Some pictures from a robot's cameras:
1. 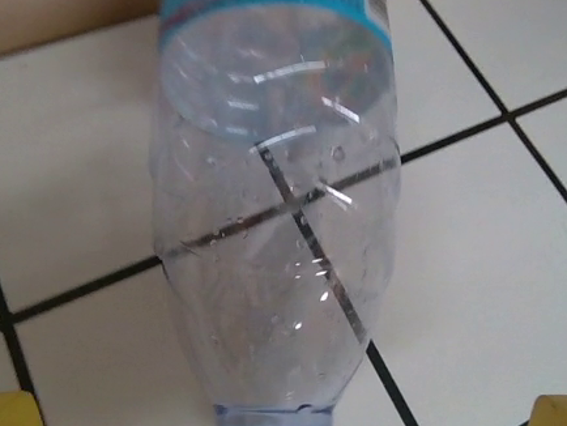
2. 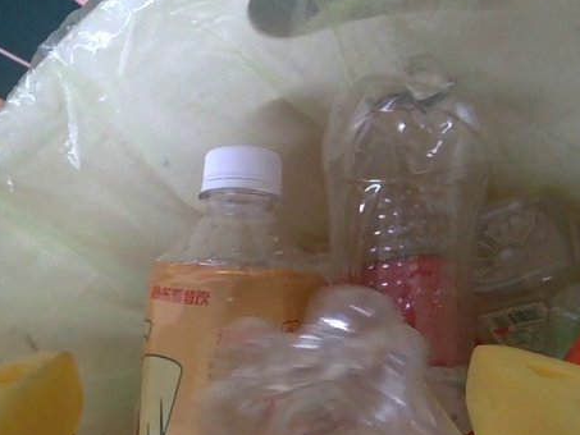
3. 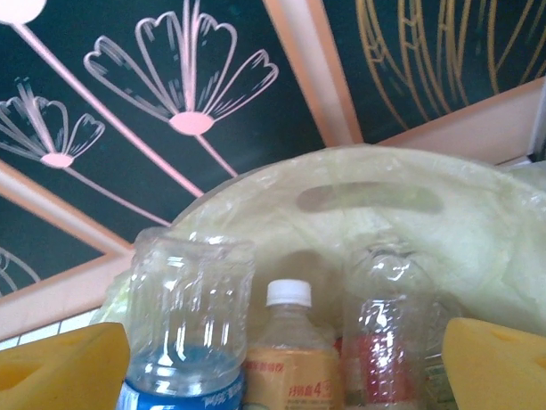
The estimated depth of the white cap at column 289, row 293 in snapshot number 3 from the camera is 0.22 m.
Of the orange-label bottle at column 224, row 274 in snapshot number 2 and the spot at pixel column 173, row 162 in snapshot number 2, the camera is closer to the orange-label bottle at column 224, row 274 in snapshot number 2.
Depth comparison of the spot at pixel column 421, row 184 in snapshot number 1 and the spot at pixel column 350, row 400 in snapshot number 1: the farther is the spot at pixel column 421, row 184 in snapshot number 1.
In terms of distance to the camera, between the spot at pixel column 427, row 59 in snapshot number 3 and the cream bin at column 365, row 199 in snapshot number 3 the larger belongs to the spot at pixel column 427, row 59 in snapshot number 3.
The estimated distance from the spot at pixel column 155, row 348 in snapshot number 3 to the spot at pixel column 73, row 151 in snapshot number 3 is 0.27 m.
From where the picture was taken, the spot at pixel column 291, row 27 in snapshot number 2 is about 0.18 m away.
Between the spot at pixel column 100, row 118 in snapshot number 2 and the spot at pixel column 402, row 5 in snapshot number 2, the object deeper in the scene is the spot at pixel column 100, row 118 in snapshot number 2.
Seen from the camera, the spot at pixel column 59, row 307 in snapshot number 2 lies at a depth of 0.20 m.
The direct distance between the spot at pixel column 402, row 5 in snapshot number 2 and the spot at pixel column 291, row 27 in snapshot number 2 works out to 0.04 m.
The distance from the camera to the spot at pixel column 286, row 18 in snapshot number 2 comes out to 0.18 m.
